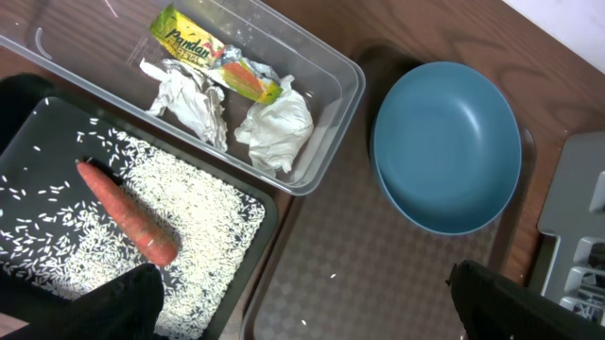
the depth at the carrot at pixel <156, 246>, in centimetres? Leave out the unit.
29.3
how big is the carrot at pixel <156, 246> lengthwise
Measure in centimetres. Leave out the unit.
12.8
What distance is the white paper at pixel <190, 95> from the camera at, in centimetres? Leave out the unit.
29.5
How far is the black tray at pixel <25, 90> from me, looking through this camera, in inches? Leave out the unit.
10.7
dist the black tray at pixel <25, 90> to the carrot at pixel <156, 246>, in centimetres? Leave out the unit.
18.2
